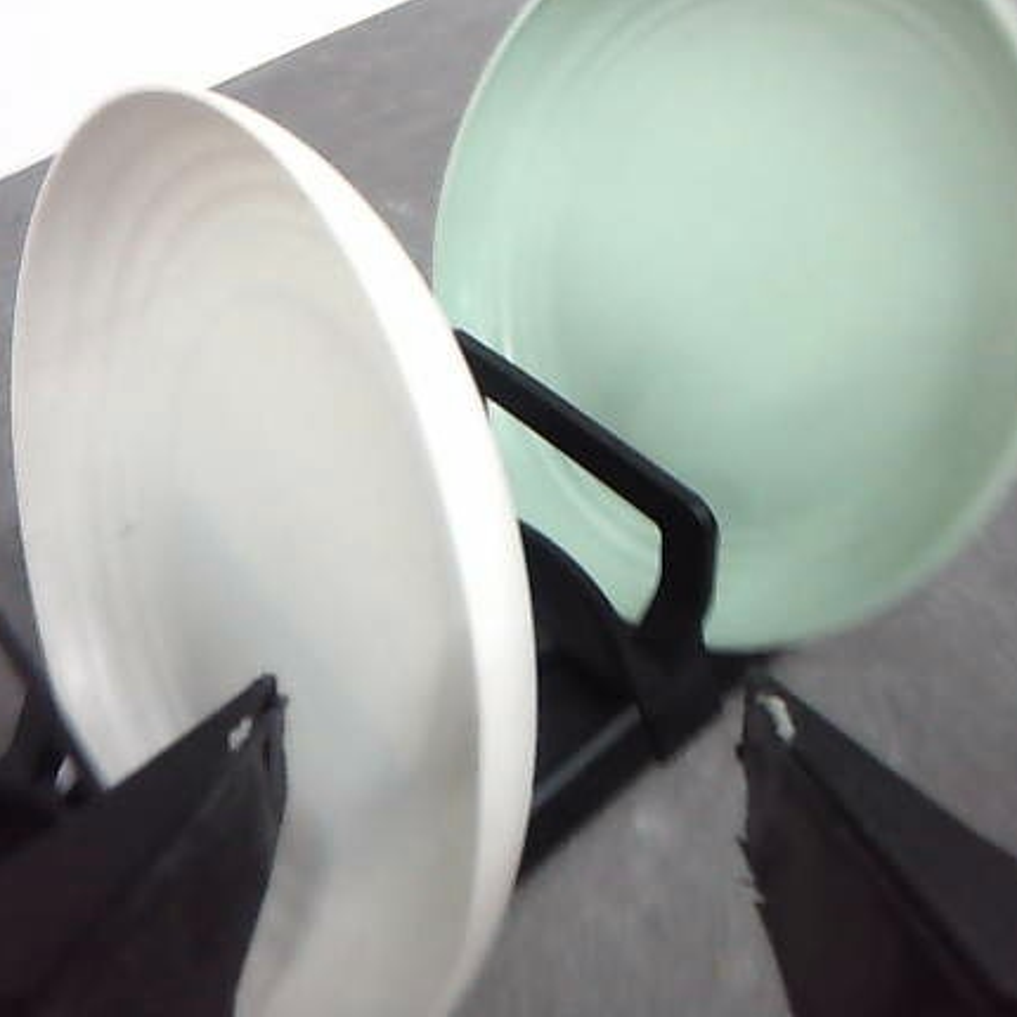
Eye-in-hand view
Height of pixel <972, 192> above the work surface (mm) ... 128
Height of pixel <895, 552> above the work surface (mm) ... 62
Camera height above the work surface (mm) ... 277
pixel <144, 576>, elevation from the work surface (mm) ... 51
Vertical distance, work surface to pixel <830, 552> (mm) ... 48
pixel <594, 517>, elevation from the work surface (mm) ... 27
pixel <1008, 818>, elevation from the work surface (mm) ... 0
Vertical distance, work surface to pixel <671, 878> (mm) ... 0
